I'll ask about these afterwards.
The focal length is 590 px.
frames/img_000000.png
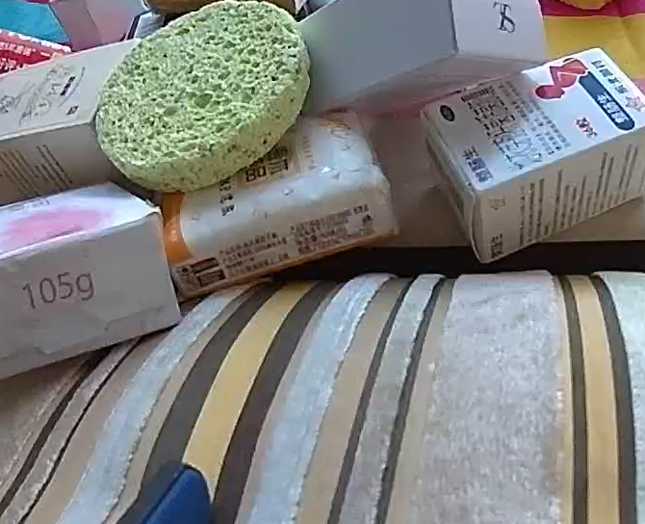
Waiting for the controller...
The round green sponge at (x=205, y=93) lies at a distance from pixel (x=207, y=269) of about 6 centimeters.
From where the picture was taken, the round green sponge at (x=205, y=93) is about 19 centimeters away.
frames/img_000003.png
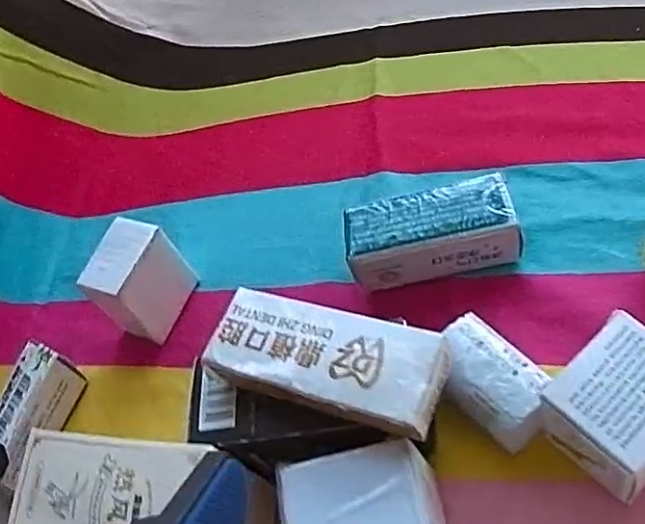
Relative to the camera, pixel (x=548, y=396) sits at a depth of 16 centimeters.
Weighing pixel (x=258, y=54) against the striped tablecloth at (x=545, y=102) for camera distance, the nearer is the striped tablecloth at (x=545, y=102).
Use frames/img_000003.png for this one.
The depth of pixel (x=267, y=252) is 30 centimeters.
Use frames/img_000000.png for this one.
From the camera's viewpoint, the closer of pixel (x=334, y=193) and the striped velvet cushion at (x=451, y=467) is the striped velvet cushion at (x=451, y=467).
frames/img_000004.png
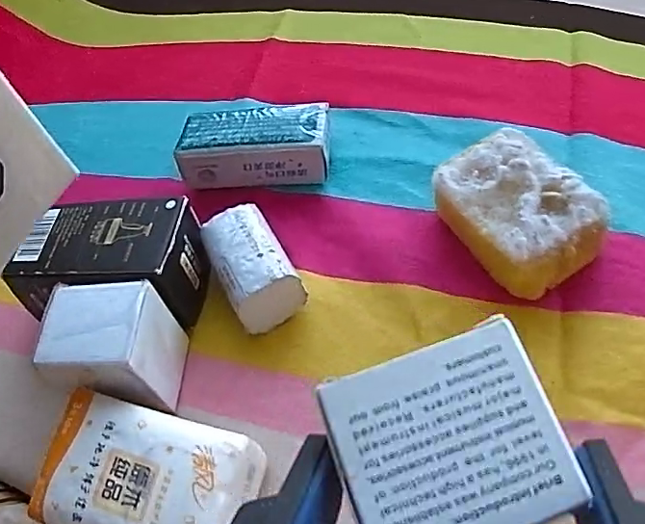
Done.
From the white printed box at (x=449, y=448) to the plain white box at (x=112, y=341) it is 13 centimeters.
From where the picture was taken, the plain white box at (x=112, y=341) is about 19 centimeters away.
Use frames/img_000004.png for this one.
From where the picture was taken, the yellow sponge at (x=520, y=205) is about 21 centimeters away.
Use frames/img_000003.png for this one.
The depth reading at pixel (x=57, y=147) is 38 centimeters.
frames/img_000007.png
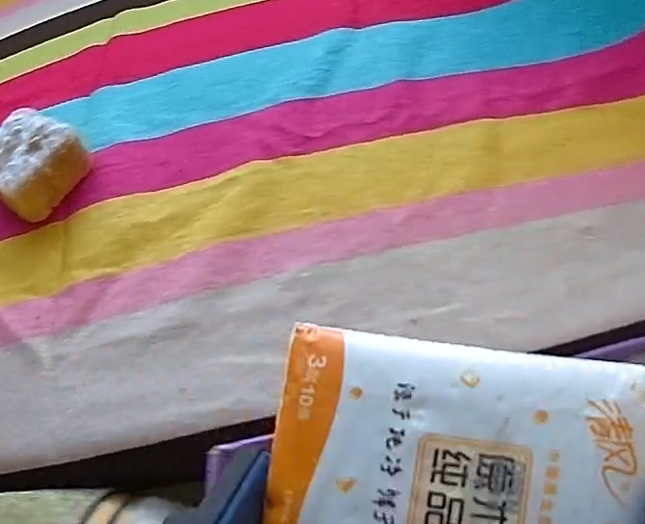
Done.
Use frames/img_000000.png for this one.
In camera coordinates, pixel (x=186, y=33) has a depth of 21 centimeters.
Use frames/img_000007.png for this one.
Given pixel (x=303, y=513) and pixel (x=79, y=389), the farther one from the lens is pixel (x=79, y=389).
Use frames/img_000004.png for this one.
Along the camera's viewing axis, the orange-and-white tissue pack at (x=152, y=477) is 17 centimeters out.
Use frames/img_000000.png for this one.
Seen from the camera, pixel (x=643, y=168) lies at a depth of 17 centimeters.
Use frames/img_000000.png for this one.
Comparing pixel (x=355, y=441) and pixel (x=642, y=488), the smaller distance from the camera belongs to pixel (x=642, y=488).
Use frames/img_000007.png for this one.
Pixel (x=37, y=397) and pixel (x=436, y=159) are 21 centimeters apart.
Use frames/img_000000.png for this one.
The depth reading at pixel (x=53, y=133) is 21 centimeters.
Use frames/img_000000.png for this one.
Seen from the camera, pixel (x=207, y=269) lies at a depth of 18 centimeters.
